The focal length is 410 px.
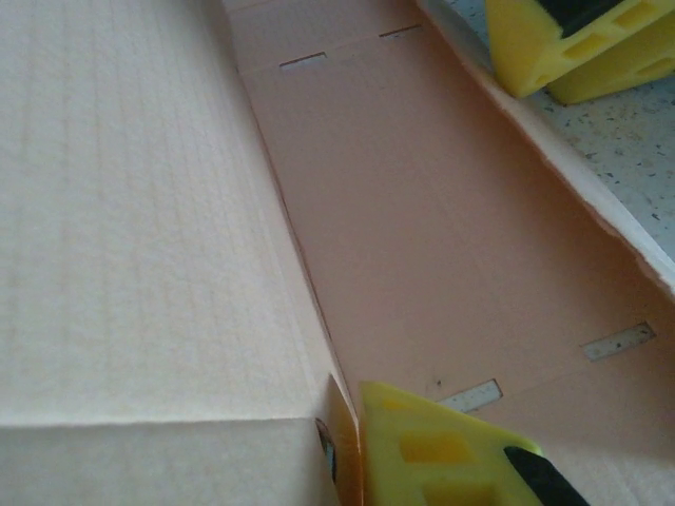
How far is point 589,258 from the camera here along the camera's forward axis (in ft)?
0.392

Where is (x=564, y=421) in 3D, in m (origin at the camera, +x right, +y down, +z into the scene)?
(0.055, 0.041, 0.099)

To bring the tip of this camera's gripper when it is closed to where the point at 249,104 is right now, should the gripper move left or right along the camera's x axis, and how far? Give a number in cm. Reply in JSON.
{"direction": "left", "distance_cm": 3.6}

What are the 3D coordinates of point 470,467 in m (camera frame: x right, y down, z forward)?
(0.019, 0.031, 0.058)

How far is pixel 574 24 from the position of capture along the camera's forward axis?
0.095 m

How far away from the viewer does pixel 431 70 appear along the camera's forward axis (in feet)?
0.539

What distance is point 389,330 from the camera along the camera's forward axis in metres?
0.114

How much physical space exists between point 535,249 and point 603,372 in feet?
0.123

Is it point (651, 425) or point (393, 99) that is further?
point (393, 99)

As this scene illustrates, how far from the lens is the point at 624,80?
136 mm

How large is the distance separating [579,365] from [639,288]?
3.1cm

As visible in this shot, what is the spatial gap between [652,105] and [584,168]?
0.042 metres

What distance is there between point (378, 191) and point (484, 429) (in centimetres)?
8.6

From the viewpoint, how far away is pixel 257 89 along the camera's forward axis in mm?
168

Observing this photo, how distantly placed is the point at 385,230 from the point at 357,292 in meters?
0.023

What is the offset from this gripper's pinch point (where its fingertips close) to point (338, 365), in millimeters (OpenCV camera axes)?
(-1, -4, 18)

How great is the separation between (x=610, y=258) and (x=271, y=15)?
17.4 cm

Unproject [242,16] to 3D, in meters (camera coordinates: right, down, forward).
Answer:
(-0.045, -0.112, 0.193)

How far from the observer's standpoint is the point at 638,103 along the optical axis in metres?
0.148

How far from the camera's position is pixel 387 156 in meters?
0.144

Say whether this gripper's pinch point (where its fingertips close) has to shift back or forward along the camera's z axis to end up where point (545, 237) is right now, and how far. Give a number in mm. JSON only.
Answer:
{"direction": "forward", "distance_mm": 31}

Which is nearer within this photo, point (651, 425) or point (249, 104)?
point (651, 425)

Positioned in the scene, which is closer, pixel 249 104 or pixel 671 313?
pixel 671 313

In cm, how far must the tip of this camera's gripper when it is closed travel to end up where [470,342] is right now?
4.0

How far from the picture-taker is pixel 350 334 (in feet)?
0.374
